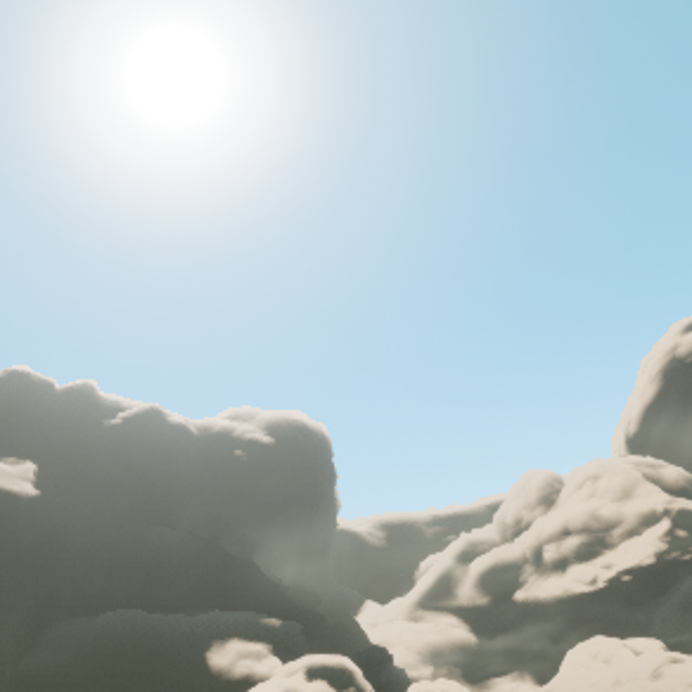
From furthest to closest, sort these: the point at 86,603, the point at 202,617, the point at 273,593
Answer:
the point at 273,593 → the point at 86,603 → the point at 202,617

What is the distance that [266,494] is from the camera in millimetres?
60261

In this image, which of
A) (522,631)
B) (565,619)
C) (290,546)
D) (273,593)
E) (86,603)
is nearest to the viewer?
(86,603)

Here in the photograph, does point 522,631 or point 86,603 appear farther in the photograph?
point 522,631

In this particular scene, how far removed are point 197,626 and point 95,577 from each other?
10608mm

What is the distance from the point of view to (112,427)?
63.7 m

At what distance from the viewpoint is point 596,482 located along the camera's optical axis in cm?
7552

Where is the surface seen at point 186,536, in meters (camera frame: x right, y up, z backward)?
(-11.16, -13.92, -53.25)

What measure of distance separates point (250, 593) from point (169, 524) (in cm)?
822

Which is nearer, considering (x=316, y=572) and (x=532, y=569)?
(x=316, y=572)

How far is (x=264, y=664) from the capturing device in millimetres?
37584

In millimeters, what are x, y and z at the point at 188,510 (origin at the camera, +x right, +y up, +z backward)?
(-12106, -13334, -58983)

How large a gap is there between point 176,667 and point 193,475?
2443cm

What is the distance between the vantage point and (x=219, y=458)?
6273 cm

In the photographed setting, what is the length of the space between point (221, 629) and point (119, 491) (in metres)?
19.6

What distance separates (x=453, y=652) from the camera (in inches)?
2757

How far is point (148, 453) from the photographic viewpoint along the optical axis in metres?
62.7

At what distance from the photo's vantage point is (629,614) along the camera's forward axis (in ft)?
212

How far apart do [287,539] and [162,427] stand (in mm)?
14475

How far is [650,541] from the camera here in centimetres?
5977

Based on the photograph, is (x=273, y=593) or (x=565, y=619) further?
(x=565, y=619)

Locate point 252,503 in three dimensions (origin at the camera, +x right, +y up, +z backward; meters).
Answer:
(-7.19, -12.83, -58.95)

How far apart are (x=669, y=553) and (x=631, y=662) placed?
53.9 ft
